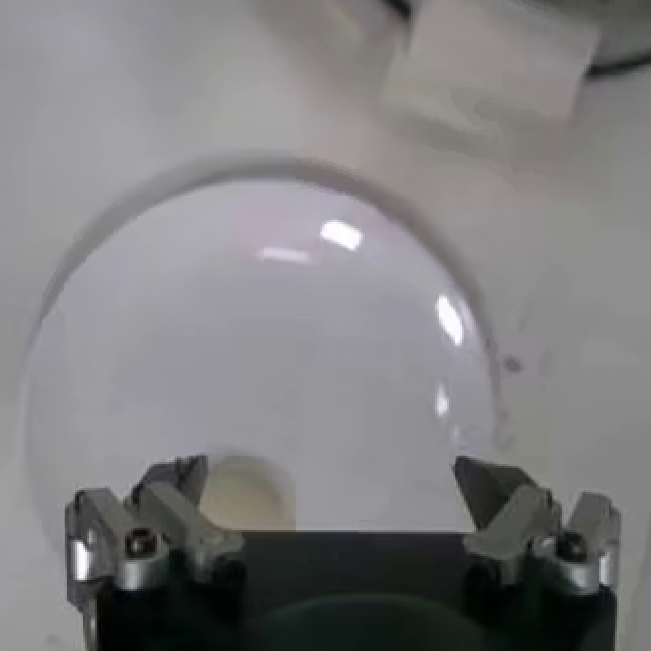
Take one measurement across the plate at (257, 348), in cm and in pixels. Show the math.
Physical size ≈ 30.5 cm
Opposite edges: (31, 356), (487, 348)
Size in the image = √((487 − 31)² + (356 − 348)²) = 456 px
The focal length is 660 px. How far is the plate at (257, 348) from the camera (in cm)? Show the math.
Distance from the camera = focal length × physical size ÷ size in the image = 660 × 30.5 ÷ 456 = 44.1 cm
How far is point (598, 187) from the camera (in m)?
0.50
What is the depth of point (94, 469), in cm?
42.3
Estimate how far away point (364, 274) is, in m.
0.46
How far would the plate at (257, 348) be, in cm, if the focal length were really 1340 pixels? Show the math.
Distance from the camera = focal length × physical size ÷ size in the image = 1340 × 30.5 ÷ 456 = 89.6 cm
